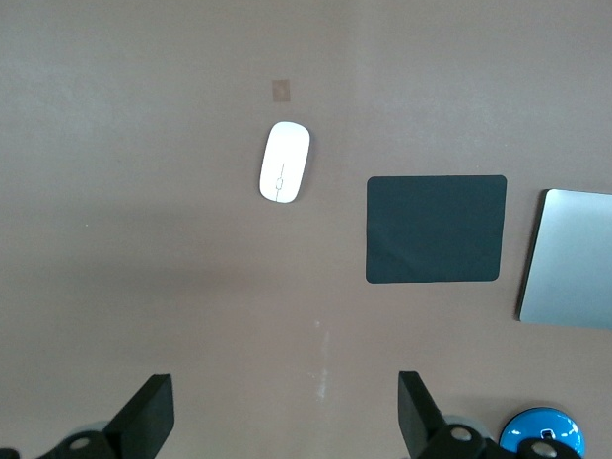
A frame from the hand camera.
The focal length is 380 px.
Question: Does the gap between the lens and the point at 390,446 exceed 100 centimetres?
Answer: no

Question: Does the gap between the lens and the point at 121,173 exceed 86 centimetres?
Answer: no

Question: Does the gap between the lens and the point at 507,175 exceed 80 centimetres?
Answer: no

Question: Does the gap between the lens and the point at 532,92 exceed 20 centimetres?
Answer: yes

